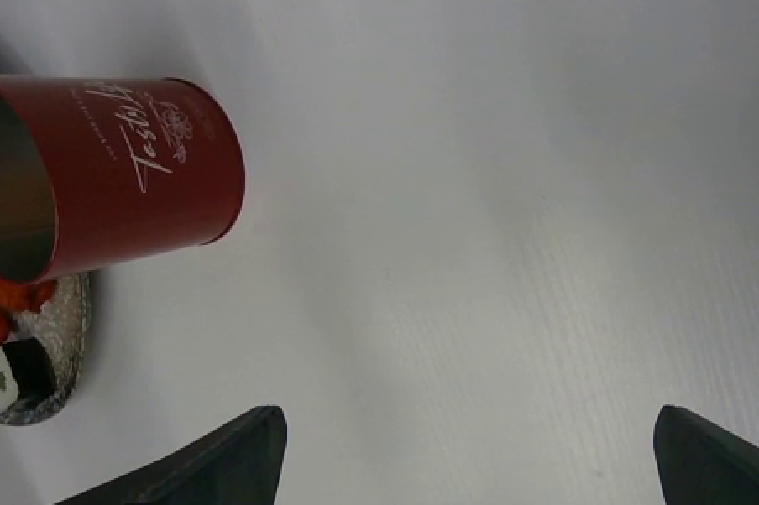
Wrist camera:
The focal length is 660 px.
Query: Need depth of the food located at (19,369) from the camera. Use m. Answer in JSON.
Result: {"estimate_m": 0.429}
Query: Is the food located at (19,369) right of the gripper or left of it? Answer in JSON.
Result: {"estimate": "left"}
